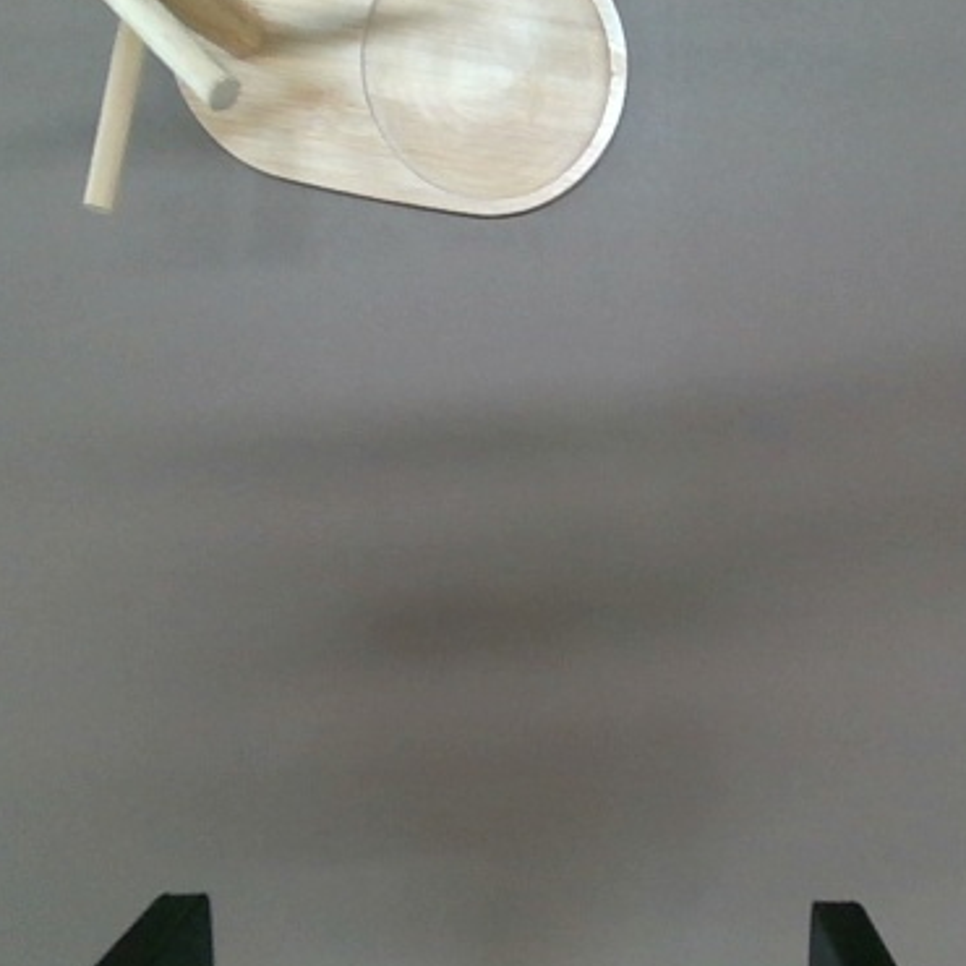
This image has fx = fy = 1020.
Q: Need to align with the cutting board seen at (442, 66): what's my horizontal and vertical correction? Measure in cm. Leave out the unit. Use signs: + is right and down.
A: -5.6, -25.8
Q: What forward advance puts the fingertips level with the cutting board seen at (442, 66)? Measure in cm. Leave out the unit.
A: 34.3
